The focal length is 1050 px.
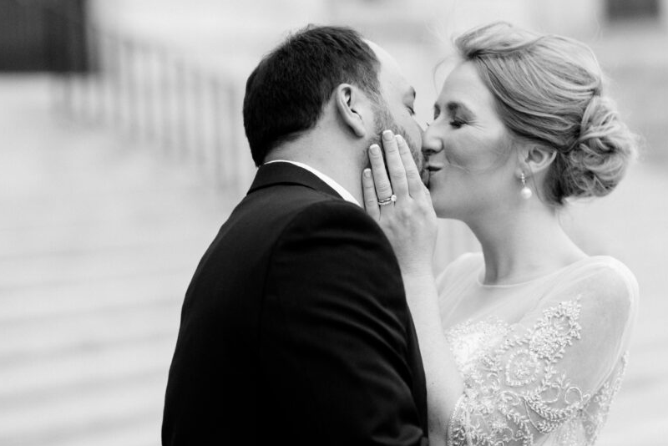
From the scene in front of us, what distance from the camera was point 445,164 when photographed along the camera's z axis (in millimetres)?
3055

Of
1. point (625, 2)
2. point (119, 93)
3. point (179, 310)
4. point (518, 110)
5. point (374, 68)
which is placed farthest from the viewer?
point (625, 2)

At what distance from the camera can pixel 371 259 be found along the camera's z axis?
2.23 m

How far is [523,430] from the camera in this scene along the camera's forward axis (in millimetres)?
2774

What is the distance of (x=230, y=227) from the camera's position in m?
2.36

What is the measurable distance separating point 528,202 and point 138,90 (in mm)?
9126

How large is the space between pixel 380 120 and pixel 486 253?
895 millimetres

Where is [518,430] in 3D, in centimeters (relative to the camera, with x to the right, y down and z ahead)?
(49, 55, 277)

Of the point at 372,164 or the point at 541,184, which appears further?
the point at 541,184

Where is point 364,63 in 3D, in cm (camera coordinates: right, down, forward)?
(7, -38, 251)

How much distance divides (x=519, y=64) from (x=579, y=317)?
766 mm

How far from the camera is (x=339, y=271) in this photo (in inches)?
85.8

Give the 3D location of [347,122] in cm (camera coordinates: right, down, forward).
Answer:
(3, -24, 246)

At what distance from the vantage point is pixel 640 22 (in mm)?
25495

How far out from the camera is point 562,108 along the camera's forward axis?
306 cm

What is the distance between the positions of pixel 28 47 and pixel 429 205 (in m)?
10.00

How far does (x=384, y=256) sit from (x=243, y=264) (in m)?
0.30

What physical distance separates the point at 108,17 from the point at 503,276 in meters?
10.1

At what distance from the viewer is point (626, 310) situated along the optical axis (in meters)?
2.84

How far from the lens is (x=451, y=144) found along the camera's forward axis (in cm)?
304

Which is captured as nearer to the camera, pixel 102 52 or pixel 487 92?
pixel 487 92

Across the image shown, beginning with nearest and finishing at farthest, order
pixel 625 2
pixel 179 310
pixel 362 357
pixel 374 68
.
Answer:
pixel 362 357, pixel 374 68, pixel 179 310, pixel 625 2

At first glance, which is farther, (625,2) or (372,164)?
(625,2)
